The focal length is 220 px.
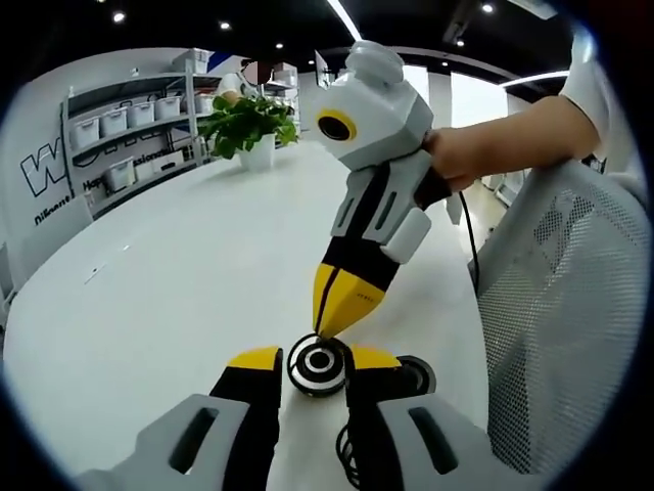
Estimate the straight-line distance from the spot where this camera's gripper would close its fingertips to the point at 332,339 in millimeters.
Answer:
30

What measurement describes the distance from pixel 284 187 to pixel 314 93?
5.619 metres

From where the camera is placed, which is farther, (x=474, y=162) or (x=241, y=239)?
(x=241, y=239)

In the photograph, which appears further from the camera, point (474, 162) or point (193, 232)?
point (193, 232)

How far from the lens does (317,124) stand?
0.419 feet

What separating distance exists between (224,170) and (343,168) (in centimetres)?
52.2

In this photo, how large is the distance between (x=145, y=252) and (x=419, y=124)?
42.4 cm

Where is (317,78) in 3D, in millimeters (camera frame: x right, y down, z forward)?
(-54, -1493, 1447)

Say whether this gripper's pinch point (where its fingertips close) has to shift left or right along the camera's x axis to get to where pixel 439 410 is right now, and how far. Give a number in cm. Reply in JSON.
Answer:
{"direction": "right", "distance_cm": 3.4}

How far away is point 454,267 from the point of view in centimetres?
23.4

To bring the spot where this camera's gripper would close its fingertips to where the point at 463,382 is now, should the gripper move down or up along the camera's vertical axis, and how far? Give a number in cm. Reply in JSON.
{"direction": "down", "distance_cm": 4.3}

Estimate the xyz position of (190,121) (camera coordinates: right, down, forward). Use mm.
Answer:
(-1444, -1403, 1717)

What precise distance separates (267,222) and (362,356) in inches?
11.78

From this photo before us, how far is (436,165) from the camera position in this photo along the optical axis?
0.131 m

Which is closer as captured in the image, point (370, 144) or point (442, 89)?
point (370, 144)

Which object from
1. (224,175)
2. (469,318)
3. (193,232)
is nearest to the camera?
(469,318)

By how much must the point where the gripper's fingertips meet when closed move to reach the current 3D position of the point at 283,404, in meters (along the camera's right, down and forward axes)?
(-0.031, 0.047, 0.004)

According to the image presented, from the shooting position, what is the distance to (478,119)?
3.655m

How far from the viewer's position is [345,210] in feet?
0.552

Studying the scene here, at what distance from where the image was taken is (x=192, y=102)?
1620mm

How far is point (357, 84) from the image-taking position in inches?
3.93

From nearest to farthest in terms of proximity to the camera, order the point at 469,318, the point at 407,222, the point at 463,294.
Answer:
the point at 407,222, the point at 469,318, the point at 463,294

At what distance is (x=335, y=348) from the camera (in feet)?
0.452

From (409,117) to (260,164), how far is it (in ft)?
2.350

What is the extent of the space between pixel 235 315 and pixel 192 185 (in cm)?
68.0

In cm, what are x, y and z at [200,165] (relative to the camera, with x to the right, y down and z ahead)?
(-143.5, -99.6, 210.4)

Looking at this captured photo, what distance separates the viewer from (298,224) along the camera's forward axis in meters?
0.340
